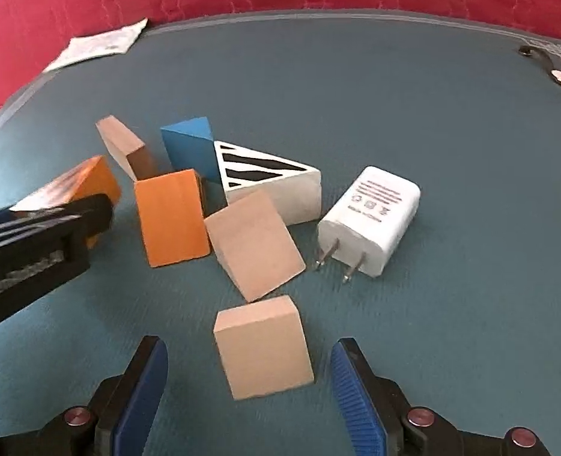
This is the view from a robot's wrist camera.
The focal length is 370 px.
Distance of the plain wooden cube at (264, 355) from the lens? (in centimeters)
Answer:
12 cm
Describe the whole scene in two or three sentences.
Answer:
Several small blocks, including plain wooden, orange, blue and black-and-white striped ones, sit on a dark grey-green surface next to a white plug-in power adapter. Dark gripper fingers reach in from the bottom edge, and another dark piece of hardware shows at the left. Red material is visible beyond the surface at the top.
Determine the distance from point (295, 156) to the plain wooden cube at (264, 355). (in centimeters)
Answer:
13 cm
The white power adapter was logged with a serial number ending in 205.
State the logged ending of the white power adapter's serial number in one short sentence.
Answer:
The white power adapter's serial number ends in 205.
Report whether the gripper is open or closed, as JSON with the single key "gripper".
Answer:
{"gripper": "open"}
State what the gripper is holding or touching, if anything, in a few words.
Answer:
Nothing
